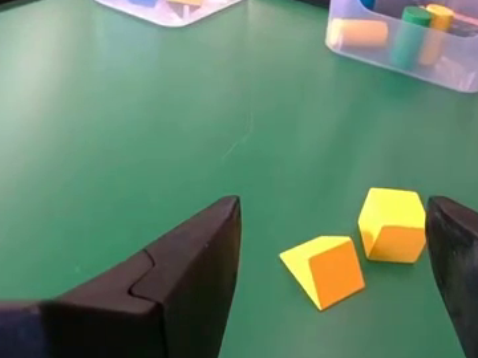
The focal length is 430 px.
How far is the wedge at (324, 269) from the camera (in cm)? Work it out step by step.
True size ≈ 3.4 cm
Edge pixels: (298, 283), (356, 254)
Size in the image = √((356 - 298)² + (283 - 254)²) = 65 px
Depth = focal length × true size / size in the image = 430 × 3.4 / 65 = 22.5 cm
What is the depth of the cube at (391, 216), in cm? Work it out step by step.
True size ≈ 4.2 cm
Edge pixels: (391, 188), (391, 261)
Size in the image = 261 - 188 = 73 px
Depth = focal length × true size / size in the image = 430 × 4.2 / 73 = 24.7 cm
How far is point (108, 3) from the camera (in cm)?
47.7
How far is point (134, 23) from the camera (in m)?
0.46
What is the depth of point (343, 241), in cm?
22.6
